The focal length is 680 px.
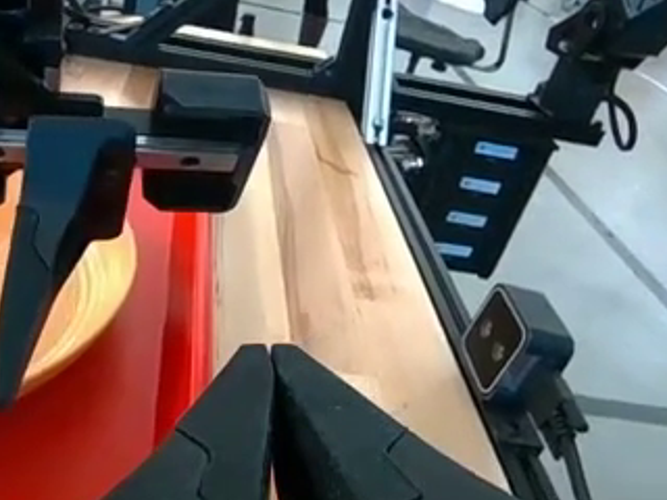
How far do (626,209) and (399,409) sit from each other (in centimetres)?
303.6

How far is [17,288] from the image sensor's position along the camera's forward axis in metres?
0.165

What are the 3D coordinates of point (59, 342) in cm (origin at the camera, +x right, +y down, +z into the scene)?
(-11.5, 3.9, 26.9)

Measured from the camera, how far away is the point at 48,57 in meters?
0.187

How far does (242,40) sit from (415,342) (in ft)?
1.475

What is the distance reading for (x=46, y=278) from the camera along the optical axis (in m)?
0.169

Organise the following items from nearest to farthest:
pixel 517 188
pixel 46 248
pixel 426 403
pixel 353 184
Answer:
1. pixel 46 248
2. pixel 426 403
3. pixel 353 184
4. pixel 517 188

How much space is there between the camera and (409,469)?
0.221ft

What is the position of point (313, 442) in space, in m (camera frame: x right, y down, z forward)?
(-0.002, 0.022, 0.076)

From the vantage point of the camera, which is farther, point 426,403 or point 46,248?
point 426,403

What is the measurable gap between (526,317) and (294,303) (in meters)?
0.121

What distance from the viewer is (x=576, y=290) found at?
2.391 metres

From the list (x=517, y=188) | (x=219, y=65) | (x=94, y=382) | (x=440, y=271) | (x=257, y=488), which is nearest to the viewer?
(x=257, y=488)

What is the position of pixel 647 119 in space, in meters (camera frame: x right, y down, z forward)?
(1.822, -0.769, 4.381)

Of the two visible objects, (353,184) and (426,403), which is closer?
(426,403)

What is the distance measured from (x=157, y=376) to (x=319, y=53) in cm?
50.7

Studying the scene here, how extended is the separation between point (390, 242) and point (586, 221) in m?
2.607

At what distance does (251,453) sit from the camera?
0.067 metres

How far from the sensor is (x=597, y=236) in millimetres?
2810

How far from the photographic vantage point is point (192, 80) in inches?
8.26

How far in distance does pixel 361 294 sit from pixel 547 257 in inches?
88.80

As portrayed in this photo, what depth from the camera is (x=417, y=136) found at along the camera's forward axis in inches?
28.46
